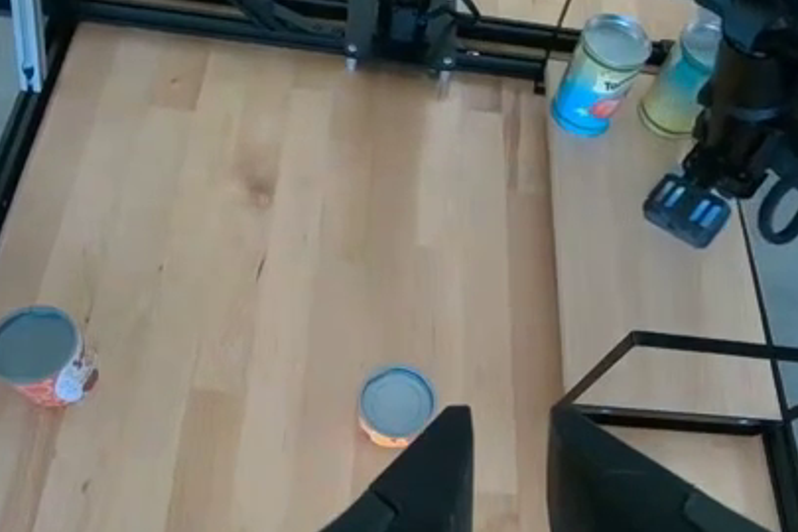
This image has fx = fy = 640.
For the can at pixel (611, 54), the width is 60 mm.
